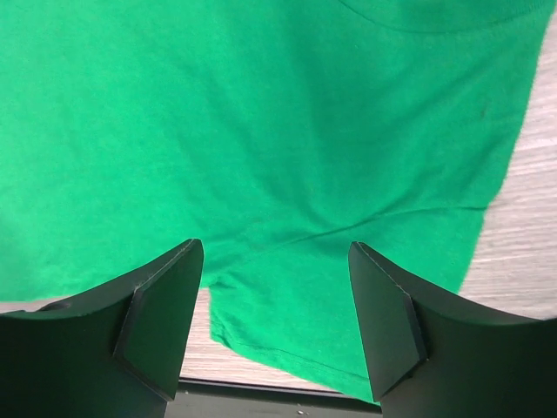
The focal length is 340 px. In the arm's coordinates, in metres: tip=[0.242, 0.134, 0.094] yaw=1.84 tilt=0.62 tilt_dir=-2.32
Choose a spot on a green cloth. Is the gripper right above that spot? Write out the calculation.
Green cloth: pixel (287, 131)
Spot straight below the gripper: (320, 195)
Error right in the image ≈ -0.022 m
Error up in the image ≈ 0.040 m
Image right, in the arm's axes = (cos(yaw), sin(yaw)) = (cos(1.84), sin(1.84)) = (-0.266, 0.964)
Image up, in the arm's axes = (-sin(yaw), cos(yaw)) = (-0.964, -0.266)
Move = error right * image right + error up * image up = -0.022 * (-0.266, 0.964) + 0.040 * (-0.964, -0.266) = (-0.033, -0.032) m
New position = tip + move = (0.242, 0.134) + (-0.033, -0.032) = (0.209, 0.102) m
Distance to move = sqrt((-0.033)^2 + (-0.032)^2) = 0.046 m
Lined up (within 0.02 m)? 0.046 >= 0.02, so no
